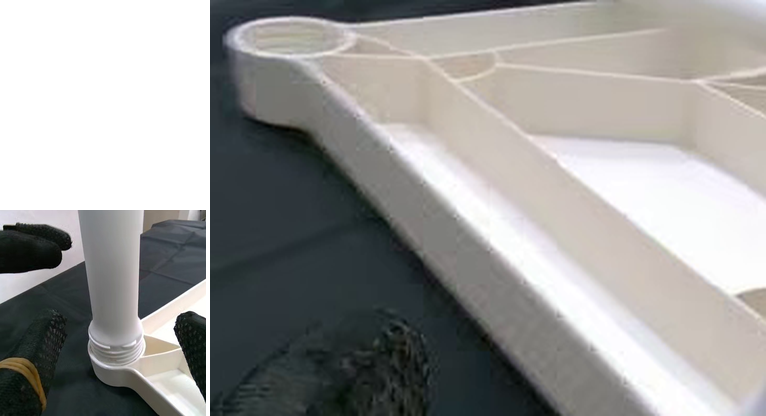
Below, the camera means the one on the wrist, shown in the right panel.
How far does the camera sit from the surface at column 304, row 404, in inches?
2.9 in
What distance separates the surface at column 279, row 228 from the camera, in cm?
32.9 cm
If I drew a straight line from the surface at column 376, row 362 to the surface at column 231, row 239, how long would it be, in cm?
24.9 cm
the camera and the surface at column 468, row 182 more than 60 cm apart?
No
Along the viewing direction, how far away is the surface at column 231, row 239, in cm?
32.2 cm
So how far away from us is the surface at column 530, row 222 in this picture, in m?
0.330 m
